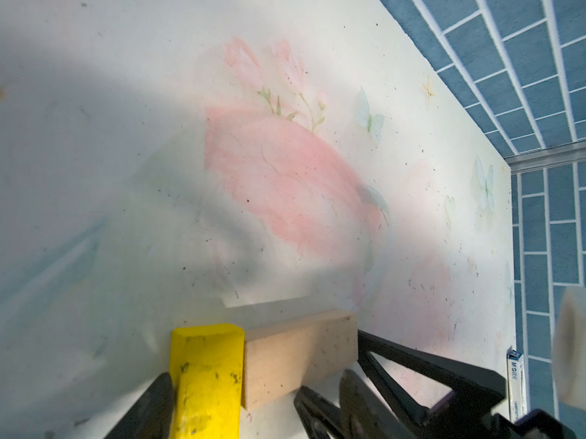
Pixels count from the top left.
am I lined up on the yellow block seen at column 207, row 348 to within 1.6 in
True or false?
True
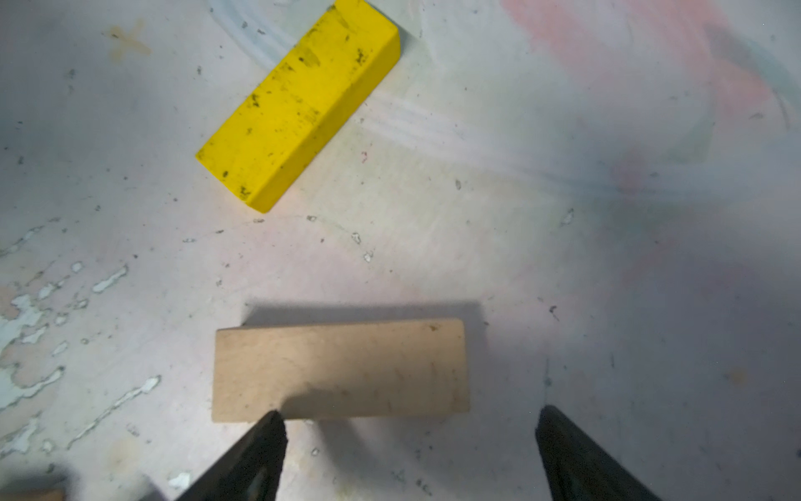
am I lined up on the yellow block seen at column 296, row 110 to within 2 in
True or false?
False
